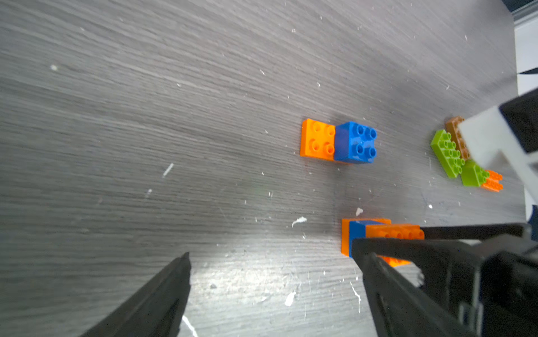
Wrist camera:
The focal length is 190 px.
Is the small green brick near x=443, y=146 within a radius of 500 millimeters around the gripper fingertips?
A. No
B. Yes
B
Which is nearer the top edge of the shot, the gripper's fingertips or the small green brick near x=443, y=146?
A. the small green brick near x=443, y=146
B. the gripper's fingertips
A
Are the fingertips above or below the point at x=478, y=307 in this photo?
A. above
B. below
A
